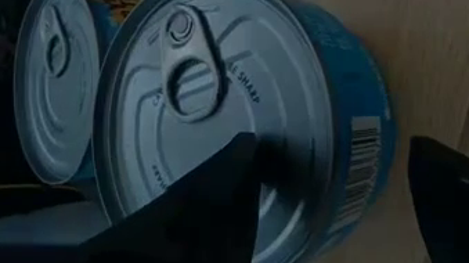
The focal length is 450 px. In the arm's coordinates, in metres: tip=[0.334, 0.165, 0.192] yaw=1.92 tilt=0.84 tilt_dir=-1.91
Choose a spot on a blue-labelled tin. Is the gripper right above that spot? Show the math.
Blue-labelled tin: at (237, 118)
Going straight down, the gripper lands at: (343, 159)
Offset right in the picture ~ -0.026 m
Offset up in the picture ~ 0.011 m
Picture right, in the arm's axes = (cos(yaw), sin(yaw)) = (cos(1.92), sin(1.92)) = (-0.342, 0.940)
Picture up, in the arm's axes = (-sin(yaw), cos(yaw)) = (-0.940, -0.342)
Move = offset right * picture right + offset up * picture up = -0.026 * (-0.342, 0.940) + 0.011 * (-0.940, -0.342) = (-0.001, -0.028) m
New position = tip + move = (0.334, 0.165) + (-0.001, -0.028) = (0.333, 0.137) m
Distance to move = sqrt((-0.001)**2 + (-0.028)**2) = 0.028 m
Lined up (within 0.02 m)? 0.028 >= 0.02, so no
